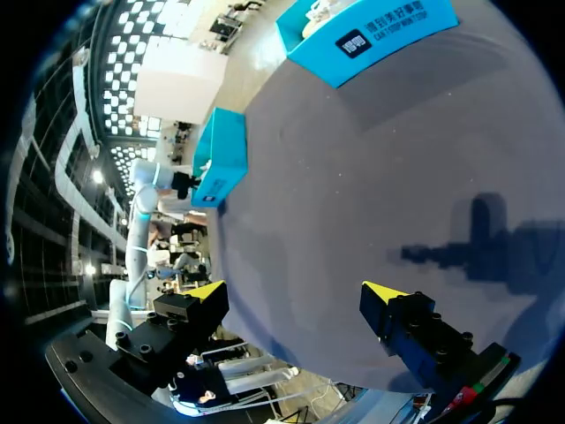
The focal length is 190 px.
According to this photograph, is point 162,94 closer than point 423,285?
No

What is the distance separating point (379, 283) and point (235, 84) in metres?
4.592

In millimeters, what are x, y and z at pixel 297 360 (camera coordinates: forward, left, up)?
(406, -9, -401)

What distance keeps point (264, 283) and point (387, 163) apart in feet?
1.493

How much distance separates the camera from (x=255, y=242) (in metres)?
0.568

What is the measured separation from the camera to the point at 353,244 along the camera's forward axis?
312 millimetres

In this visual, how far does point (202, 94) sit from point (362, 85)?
19.432 ft

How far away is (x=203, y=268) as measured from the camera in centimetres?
354.0

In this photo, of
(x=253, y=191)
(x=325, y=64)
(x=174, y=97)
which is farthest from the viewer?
(x=174, y=97)

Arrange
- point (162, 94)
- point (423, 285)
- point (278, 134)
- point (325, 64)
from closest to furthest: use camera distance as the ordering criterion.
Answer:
point (423, 285) → point (325, 64) → point (278, 134) → point (162, 94)

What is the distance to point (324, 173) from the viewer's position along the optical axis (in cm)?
36.6

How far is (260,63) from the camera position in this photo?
2.441 metres

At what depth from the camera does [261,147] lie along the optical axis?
56.2 cm

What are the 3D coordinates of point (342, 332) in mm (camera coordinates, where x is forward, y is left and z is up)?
(312, -96, -231)

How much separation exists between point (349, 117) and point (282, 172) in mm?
222

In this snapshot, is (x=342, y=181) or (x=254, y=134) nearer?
(x=342, y=181)

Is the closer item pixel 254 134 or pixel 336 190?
pixel 336 190

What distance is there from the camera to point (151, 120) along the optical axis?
4.723 metres

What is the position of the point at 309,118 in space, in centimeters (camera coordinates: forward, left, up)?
(40.1, -3.5, 23.6)

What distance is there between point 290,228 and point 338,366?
35.0 cm

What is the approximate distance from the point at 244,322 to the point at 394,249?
2.134ft

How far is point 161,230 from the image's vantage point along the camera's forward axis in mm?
3102

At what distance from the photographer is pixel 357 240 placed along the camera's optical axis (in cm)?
30.6
